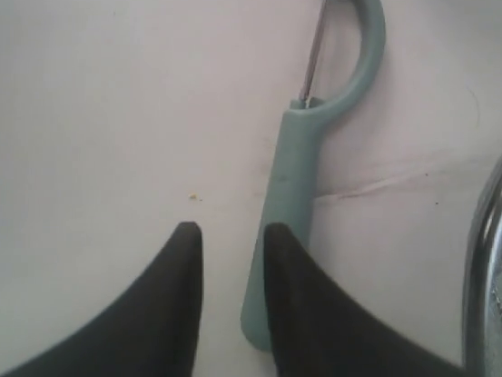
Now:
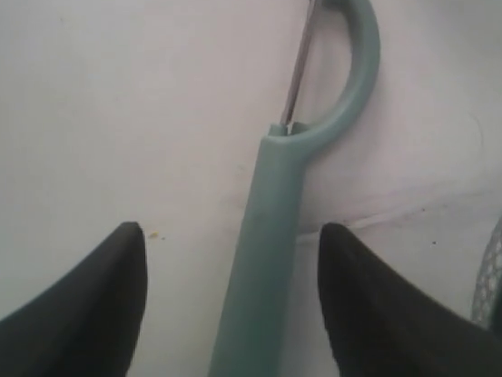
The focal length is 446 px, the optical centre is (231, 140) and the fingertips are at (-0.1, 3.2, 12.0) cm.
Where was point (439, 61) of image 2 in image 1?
[440, 43]
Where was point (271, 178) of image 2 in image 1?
[293, 145]
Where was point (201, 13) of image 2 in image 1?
[229, 4]
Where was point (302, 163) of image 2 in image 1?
[319, 134]
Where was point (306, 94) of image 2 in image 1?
[321, 73]
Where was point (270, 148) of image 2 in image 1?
[290, 120]
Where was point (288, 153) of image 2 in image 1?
[306, 125]
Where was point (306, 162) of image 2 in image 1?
[322, 132]
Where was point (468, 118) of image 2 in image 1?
[466, 94]
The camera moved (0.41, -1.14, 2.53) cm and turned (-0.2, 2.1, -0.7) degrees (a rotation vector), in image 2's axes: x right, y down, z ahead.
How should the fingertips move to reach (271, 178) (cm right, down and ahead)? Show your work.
In image 1: (293, 145)
Lens distortion: small
Without the rotation = (293, 145) rotated by (0.2, -2.1, 0.7) degrees = (276, 144)
Parallax in y = 144 - 178 = -34 px
Pixels from centre = 144 - 140 = 4 px
Depth = (focal length * move down - pixels from centre * move ahead) / parallax = (446 * (-1.14) - 4 * 2.53) / (-34) = (-508.44 - 10.12) / (-34) = -518.56 / (-34) = 15.3 cm
Right of the camera = (x - centre x) * depth / focal length = (271 - 231) * 15.3 / 446 = 1.4 cm
Down from the camera = (y - centre y) * depth / focal length = (178 - 140) * 15.3 / 446 = 1.3 cm
Offset = (right, down, depth) - fingertips = (1.4, 1.3, 15.3) - (-0.1, 3.2, 12.0) = (1.5, -1.9, 3.3) cm
If I closed now, would that point be between the fingertips? no
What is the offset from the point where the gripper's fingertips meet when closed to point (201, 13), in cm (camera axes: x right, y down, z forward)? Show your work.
In image 1: (229, 4)
Lens distortion: small, but there's too little parallax to triangulate reliably
Estimated depth ≈ 16.0 cm
Right of the camera = (x - centre x) * depth / focal length = (201 - 231) * 16.0 / 446 = -1.1 cm
Down from the camera = (y - centre y) * depth / focal length = (13 - 140) * 16.0 / 446 = -4.6 cm
Offset = (right, down, depth) - fingertips = (-1.1, -4.6, 16.0) - (-0.1, 3.2, 12.0) = (-1.0, -7.8, 4.0) cm
If I closed now, would that point be between the fingertips? no
